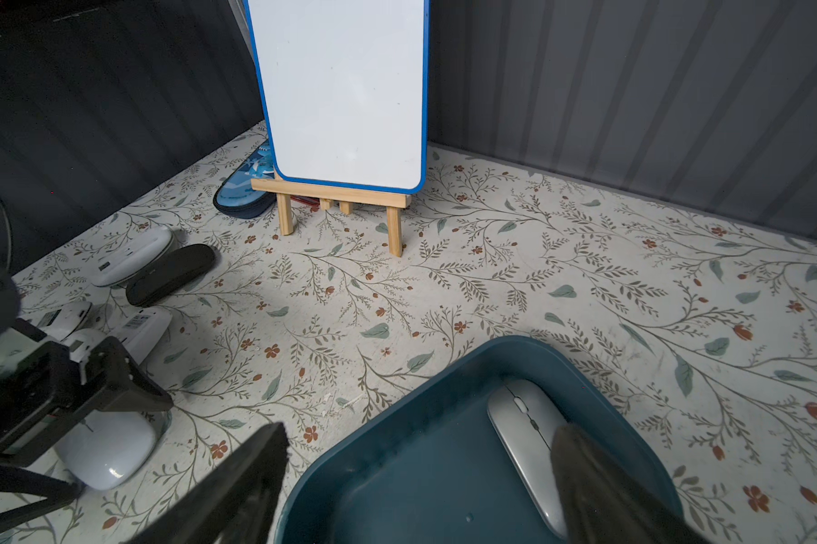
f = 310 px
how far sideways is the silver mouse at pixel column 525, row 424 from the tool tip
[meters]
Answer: 0.086 to the right
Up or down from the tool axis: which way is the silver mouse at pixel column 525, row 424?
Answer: down
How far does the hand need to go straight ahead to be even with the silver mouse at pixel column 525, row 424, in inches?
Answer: 4.5
